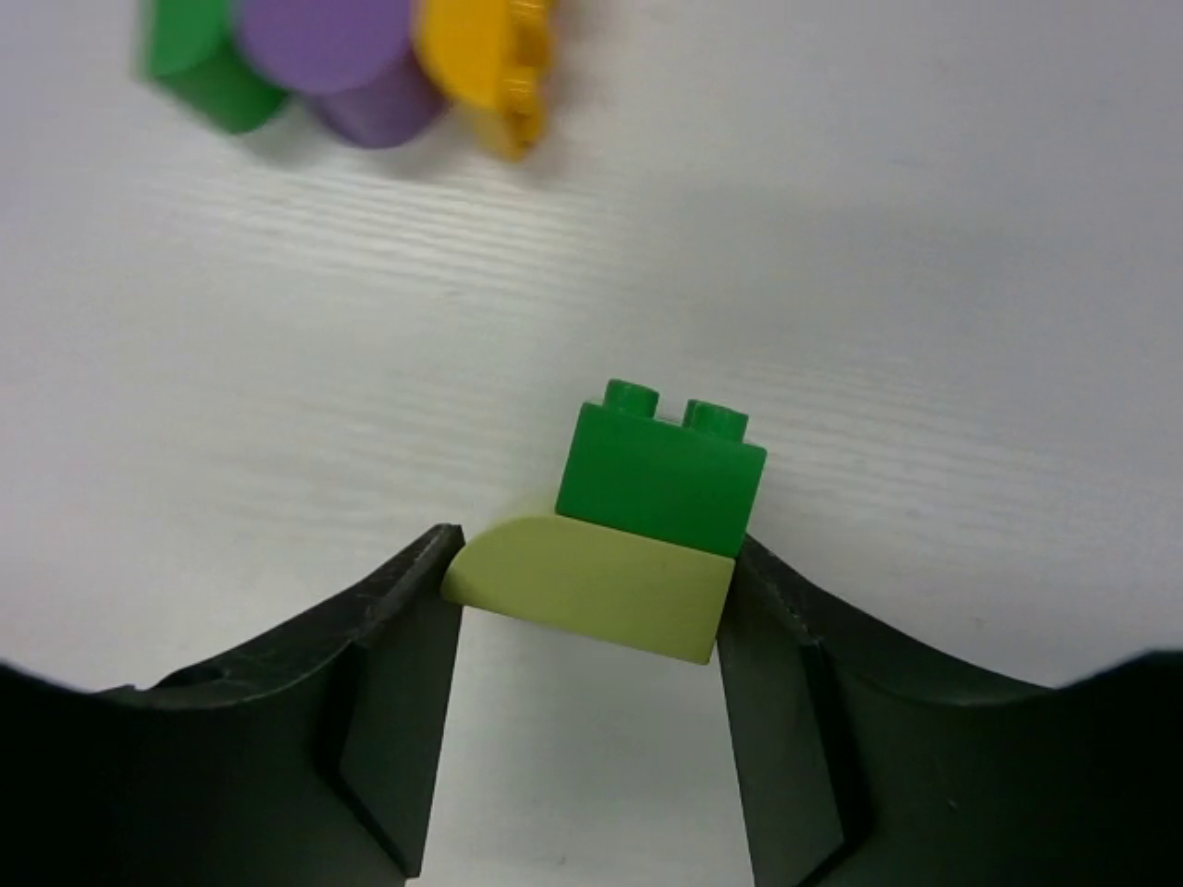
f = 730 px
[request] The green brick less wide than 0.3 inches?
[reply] no
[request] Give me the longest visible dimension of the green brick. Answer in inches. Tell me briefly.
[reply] At its longest, the green brick measures roughly 1.2 inches.
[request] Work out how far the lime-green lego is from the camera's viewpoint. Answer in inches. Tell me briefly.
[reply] The range from the camera to the lime-green lego is 4.8 inches.
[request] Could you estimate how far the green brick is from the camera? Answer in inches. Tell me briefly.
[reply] The range from the camera to the green brick is 4.8 inches.
